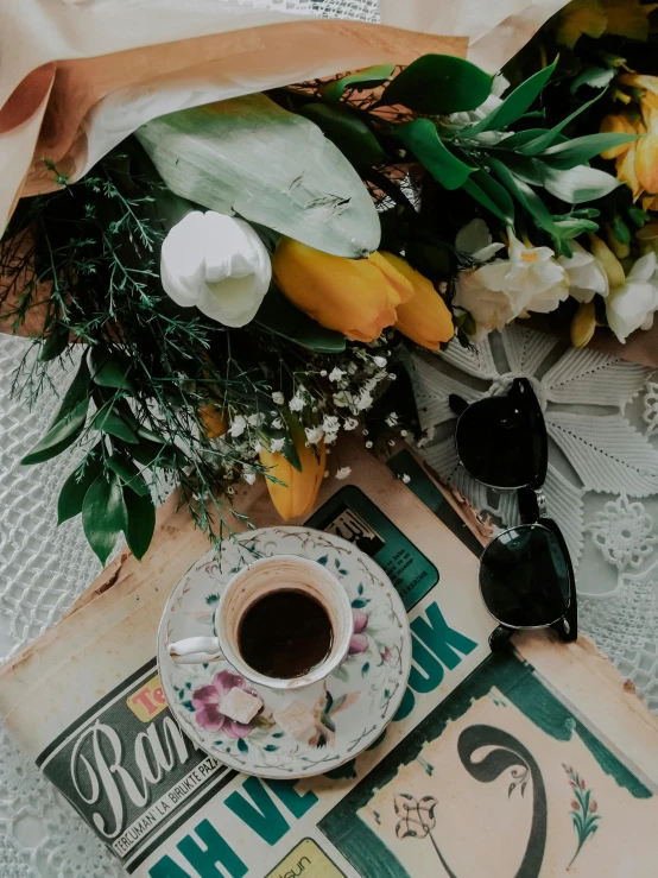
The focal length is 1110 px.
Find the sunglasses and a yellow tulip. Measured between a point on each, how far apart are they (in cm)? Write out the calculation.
Sunglasses: pixel (532, 542), depth ≈ 58.4 cm
Yellow tulip: pixel (341, 289), depth ≈ 42.9 cm
Difference across the image ≈ 15.1 cm
Depth difference = 58.4 - 42.9 = 15.5 cm
Straight-line distance = sqrt(difference across the image^2 + depth difference^2) = sqrt(15.1^2 + 15.5^2) = 21.6 cm
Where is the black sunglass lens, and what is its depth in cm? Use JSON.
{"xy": [525, 576], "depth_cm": 56.8}
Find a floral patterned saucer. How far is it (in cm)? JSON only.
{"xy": [329, 699], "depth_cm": 53.6}
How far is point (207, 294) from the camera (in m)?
0.41
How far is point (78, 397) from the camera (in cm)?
47.3
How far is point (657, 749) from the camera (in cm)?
53.0
